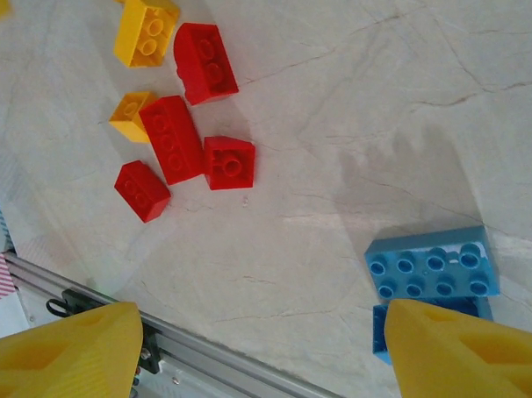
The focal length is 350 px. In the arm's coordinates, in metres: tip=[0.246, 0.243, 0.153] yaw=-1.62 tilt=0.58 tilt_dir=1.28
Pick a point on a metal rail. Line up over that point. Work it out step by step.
Metal rail: pixel (248, 376)
Spot straight below the gripper: (387, 182)
Gap right in the picture ≈ -0.113 m
Gap up in the picture ≈ -0.225 m
Picture right, in the arm's axes = (cos(yaw), sin(yaw)) = (cos(-1.62), sin(-1.62)) = (-0.049, -0.999)
Picture up, in the arm's axes = (-sin(yaw), cos(yaw)) = (0.999, -0.049)
Move = gap right × picture right + gap up × picture up = -0.113 × (-0.049, -0.999) + (-0.225) × (0.999, -0.049) = (-0.219, 0.124) m
New position = tip + move = (0.246, 0.243) + (-0.219, 0.124) = (0.027, 0.367) m
Distance to move = √((-0.219)² + 0.124²) = 0.252 m
Already lined up (within 0.02 m)? 0.252 ≥ 0.02, so no
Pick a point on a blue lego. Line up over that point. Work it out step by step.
Blue lego: pixel (449, 264)
Spot straight below the gripper: (387, 182)
Gap right in the picture ≈ 0.040 m
Gap up in the picture ≈ -0.034 m
Picture right, in the arm's axes = (cos(yaw), sin(yaw)) = (cos(-1.62), sin(-1.62)) = (-0.049, -0.999)
Picture up, in the arm's axes = (-sin(yaw), cos(yaw)) = (0.999, -0.049)
Move = gap right × picture right + gap up × picture up = 0.040 × (-0.049, -0.999) + (-0.034) × (0.999, -0.049) = (-0.036, -0.038) m
New position = tip + move = (0.246, 0.243) + (-0.036, -0.038) = (0.210, 0.205) m
Distance to move = √((-0.036)² + (-0.038)²) = 0.052 m
Already lined up (within 0.02 m)? 0.052 ≥ 0.02, so no
